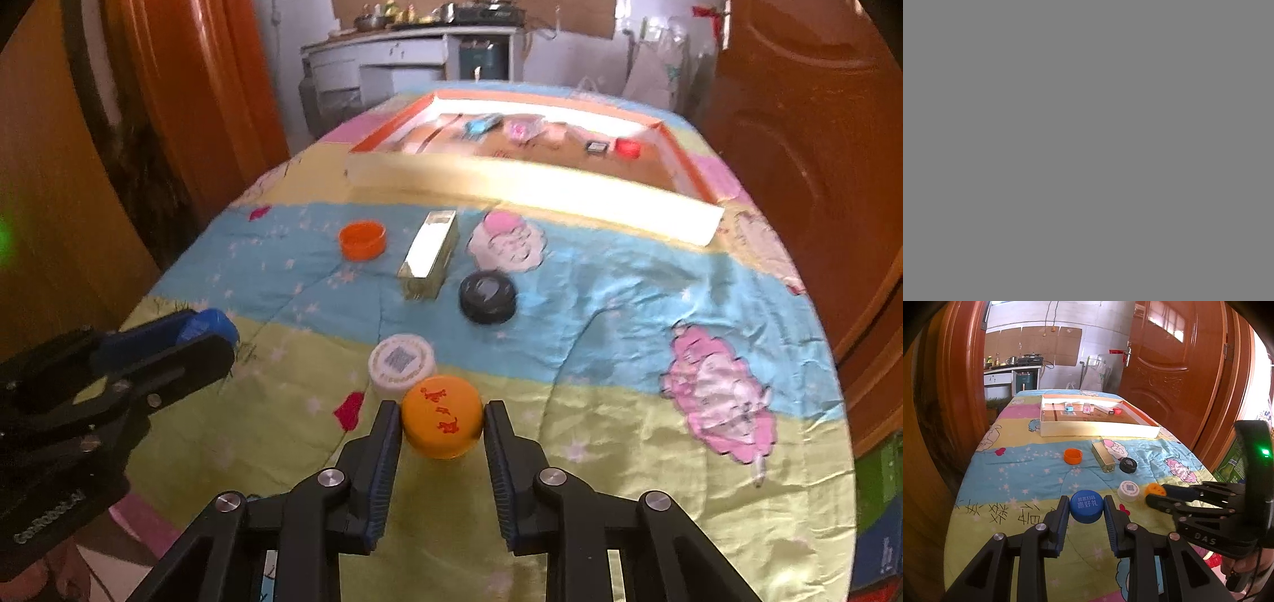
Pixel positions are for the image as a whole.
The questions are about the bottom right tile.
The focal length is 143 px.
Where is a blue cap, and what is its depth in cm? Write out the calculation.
Pixel: (1086, 506)
Opposite edges: (1086, 489), (1086, 523)
Size in pixels = 523 - 489 = 34 px
True size: about 2.9 cm
Depth = focal length * true size / size in pixels = 143 * 2.9 / 34 = 12.2 cm
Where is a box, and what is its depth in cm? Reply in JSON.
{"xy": [1095, 432], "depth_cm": 29.9}
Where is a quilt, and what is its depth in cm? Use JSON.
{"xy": [1019, 467], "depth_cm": 19.7}
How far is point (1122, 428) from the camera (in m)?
0.31
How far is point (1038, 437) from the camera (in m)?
0.27
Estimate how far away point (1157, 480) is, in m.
0.22
